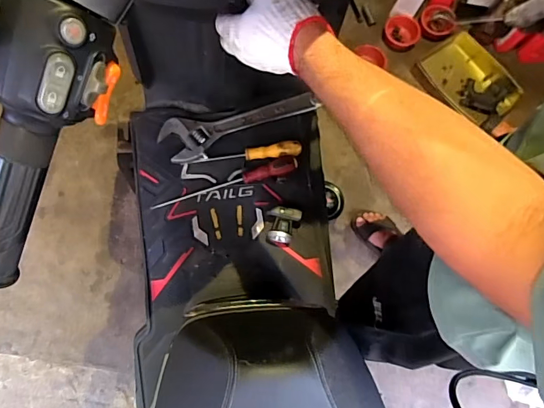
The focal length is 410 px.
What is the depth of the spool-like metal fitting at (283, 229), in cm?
82.4
